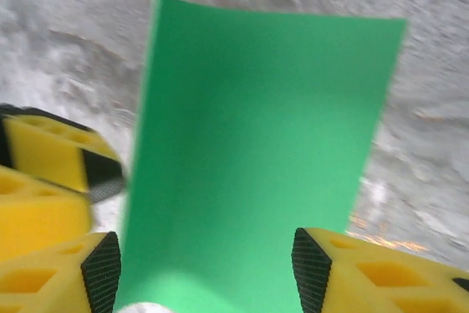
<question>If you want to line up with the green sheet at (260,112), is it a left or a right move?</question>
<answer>Right!</answer>
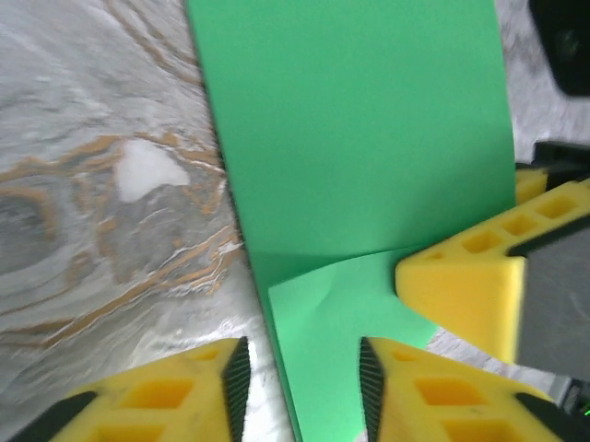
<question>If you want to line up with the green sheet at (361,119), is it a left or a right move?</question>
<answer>Right!</answer>
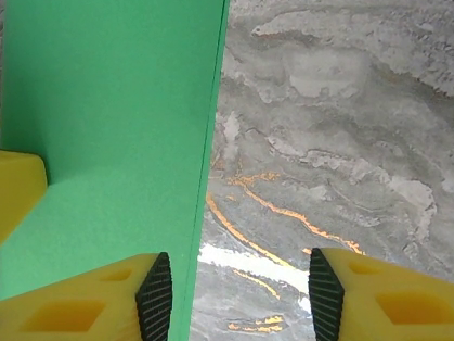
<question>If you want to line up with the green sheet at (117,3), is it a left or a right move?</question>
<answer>Left!</answer>
